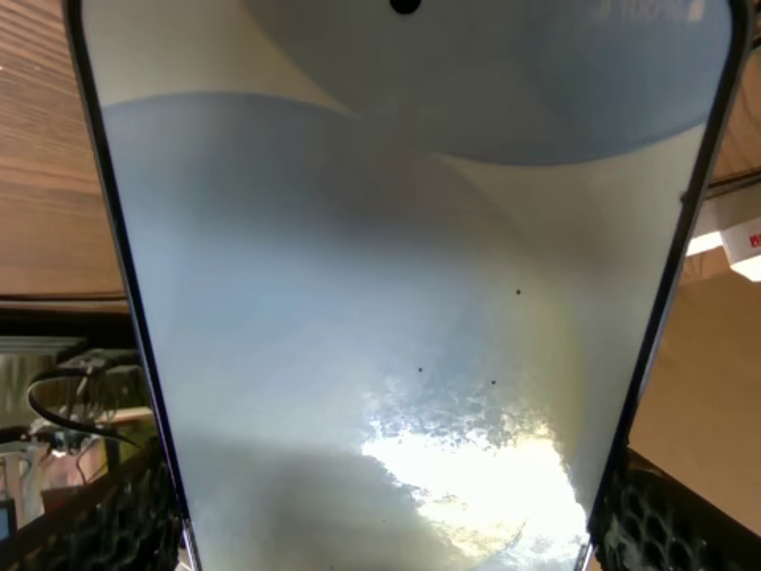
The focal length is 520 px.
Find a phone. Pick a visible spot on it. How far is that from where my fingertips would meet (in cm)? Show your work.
Where the fingertips would meet: pixel (394, 468), depth ~ 9.5 cm
Phone: pixel (406, 172), depth ~ 6.3 cm
Ahead = object depth - fingertip depth = 6.3 - 9.5 = -3.2 cm
Right of the fingertips ~ 0.2 cm
Down from the fingertips ~ -4.8 cm
Distance = sqrt(ahead**2 + right**2 + down**2) = sqrt((-3.2)**2 + 0.2**2 + (-4.8)**2) = 5.8 cm
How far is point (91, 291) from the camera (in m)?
0.334
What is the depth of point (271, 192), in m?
0.065
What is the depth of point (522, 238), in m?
0.067
